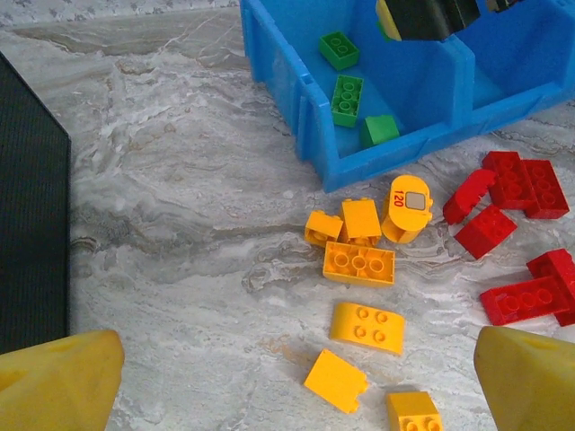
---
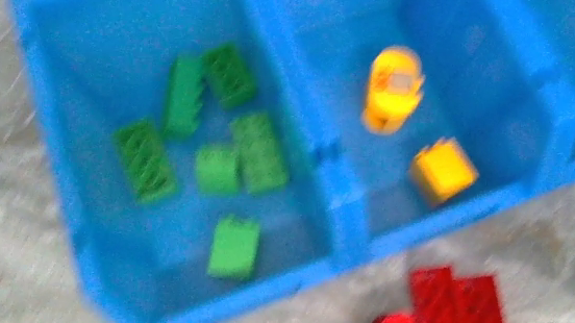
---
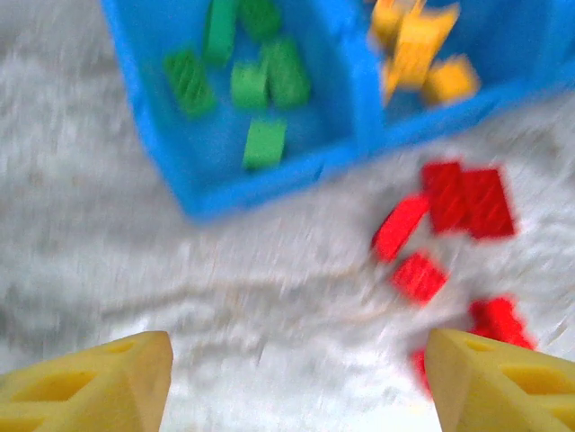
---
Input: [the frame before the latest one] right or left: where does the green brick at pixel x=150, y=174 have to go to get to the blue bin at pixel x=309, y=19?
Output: Right.
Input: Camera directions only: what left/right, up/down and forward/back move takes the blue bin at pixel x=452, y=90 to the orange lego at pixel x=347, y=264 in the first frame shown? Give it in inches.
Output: 4.0 inches left, 6.5 inches down, 0.2 inches back.
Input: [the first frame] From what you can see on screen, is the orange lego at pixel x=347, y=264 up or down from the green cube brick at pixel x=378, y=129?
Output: Down.
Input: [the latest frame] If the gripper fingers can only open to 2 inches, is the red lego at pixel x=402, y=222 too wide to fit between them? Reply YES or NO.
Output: NO.
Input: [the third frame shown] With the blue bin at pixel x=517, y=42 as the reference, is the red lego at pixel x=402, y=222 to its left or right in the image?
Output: Left.
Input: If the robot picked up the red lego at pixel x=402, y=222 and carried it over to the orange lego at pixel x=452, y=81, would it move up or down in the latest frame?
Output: Up.
